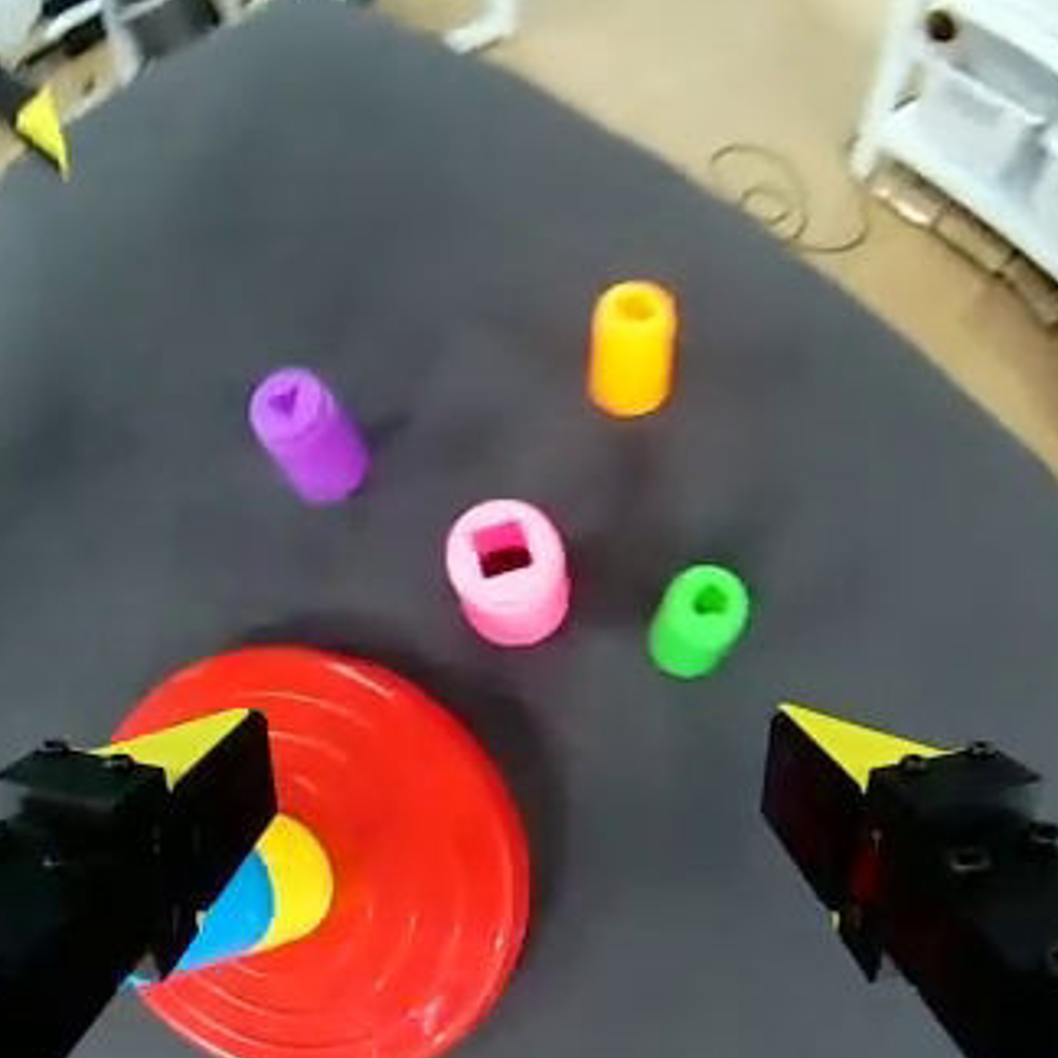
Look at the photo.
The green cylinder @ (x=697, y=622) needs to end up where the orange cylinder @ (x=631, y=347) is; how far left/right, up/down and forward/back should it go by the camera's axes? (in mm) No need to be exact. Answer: 14 left, 94 up, 49 forward
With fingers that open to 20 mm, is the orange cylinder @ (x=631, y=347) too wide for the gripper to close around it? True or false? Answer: True.
